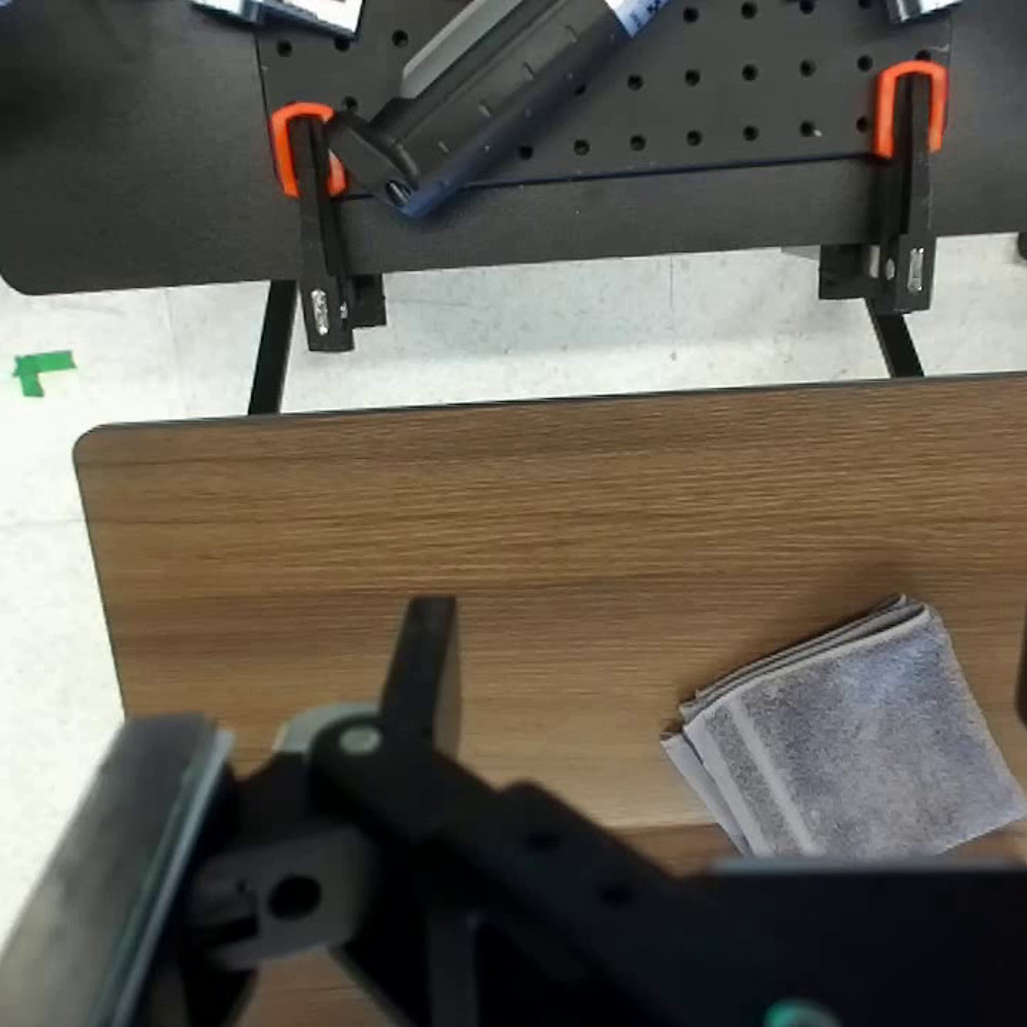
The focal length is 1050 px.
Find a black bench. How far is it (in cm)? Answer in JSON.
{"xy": [127, 159], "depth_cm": 50.0}
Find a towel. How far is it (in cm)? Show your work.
Pixel: (862, 743)
Endpoints: (715, 819), (976, 700)
Apparent size = √((976 - 715)² + (819 - 700)²) = 287 px
Real size ≈ 18.0 cm
Depth = focal length × real size / apparent size = 1050 × 18.0 / 287 = 65.9 cm
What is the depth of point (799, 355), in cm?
131.2
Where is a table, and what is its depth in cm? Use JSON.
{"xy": [541, 501], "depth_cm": 62.8}
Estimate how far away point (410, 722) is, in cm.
12.2
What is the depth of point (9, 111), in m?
0.49
